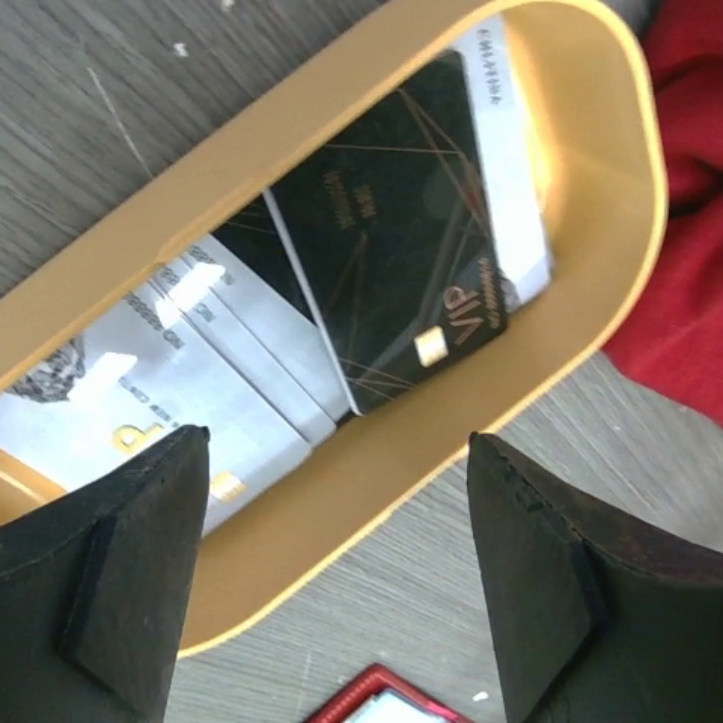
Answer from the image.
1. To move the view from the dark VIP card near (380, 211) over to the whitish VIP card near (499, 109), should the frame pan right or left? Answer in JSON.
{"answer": "right"}
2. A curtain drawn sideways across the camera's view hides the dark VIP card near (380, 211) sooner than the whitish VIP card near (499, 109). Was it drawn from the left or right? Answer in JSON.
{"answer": "left"}
